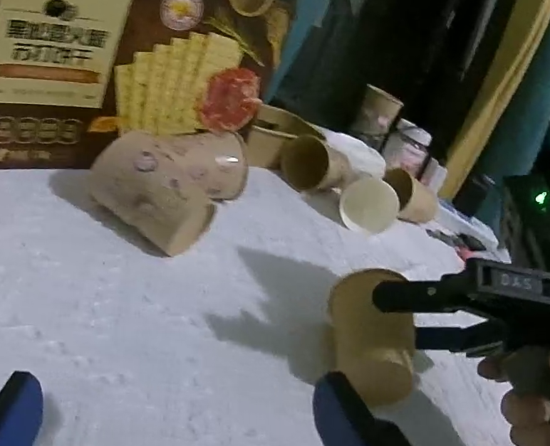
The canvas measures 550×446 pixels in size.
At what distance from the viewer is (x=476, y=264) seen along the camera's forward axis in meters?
0.211

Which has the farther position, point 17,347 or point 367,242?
point 367,242

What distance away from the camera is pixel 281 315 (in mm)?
336

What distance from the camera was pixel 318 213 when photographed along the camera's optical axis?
0.547m

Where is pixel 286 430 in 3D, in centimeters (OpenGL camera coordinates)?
(1.1, -12.3, -24.1)

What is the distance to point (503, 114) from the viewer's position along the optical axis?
1158 mm

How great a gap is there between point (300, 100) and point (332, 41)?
23.7 centimetres

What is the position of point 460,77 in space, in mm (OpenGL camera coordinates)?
(577, 438, -1190)

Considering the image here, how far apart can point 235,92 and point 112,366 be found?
33.6cm

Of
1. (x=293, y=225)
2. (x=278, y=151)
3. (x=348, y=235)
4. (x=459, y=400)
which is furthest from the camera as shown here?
(x=278, y=151)

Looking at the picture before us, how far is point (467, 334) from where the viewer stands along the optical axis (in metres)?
0.308

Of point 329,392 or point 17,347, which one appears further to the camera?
point 17,347

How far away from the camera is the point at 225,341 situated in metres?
0.283

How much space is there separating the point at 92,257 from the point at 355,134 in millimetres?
625

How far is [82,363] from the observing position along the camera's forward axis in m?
0.213

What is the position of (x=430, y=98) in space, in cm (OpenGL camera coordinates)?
(49.5, 38.4, -126.3)

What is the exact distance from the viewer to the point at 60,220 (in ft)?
1.024

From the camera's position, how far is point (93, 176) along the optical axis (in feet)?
1.043

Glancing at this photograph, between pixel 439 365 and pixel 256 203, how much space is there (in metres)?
0.262

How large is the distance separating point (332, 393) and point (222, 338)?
18.6 centimetres

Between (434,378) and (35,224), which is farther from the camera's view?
(434,378)

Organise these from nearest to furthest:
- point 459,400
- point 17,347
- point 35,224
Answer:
point 17,347, point 35,224, point 459,400

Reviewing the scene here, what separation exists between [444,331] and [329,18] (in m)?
1.310
